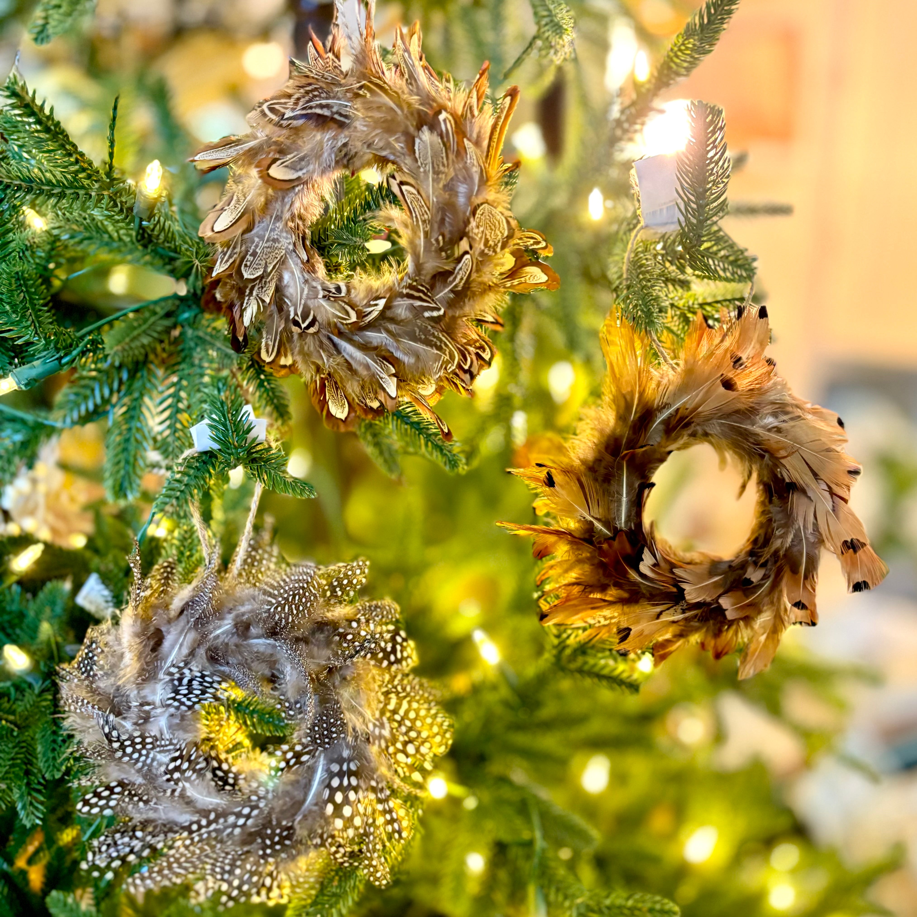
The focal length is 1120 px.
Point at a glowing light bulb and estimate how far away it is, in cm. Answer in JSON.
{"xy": [620, 54], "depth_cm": 38.3}
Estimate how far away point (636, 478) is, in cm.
26.6
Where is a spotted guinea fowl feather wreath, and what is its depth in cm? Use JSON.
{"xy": [245, 756], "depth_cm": 27.7}
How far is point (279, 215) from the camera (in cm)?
25.5
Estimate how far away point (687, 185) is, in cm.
26.0
